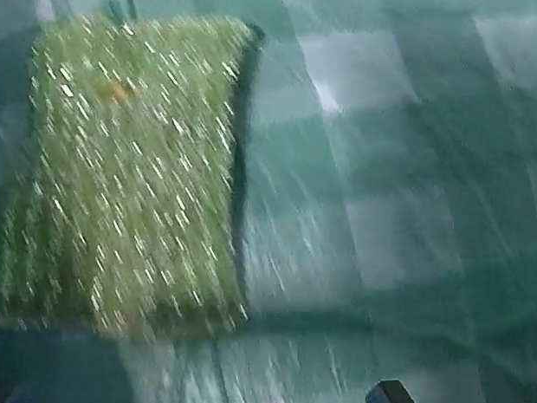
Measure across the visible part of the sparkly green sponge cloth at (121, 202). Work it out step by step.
True span ≈ 10.7 cm
Edges: (114, 340), (131, 20)
Span in the image = √((131 − 114)² + (340 − 20)²) = 320 px
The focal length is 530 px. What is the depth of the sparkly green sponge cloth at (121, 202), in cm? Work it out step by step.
Depth = focal length × true span ÷ span in the image = 530 × 10.7 ÷ 320 = 17.7 cm
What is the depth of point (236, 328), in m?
0.168
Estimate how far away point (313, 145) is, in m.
0.169
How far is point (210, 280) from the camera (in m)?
0.163
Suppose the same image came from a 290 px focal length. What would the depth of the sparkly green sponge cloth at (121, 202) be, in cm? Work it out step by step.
Depth = focal length × true span ÷ span in the image = 290 × 10.7 ÷ 320 = 9.7 cm
